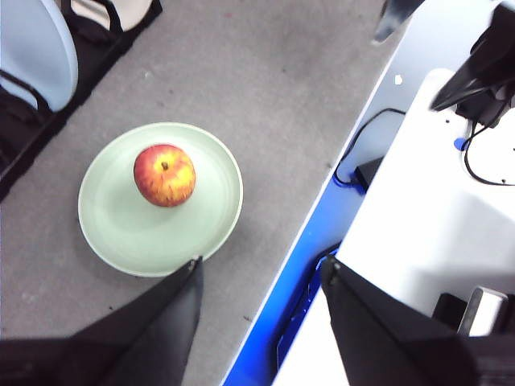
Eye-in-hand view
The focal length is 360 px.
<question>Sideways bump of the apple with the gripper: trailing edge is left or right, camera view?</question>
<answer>right</answer>
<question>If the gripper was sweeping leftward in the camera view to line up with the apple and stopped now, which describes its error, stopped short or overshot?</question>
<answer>stopped short</answer>
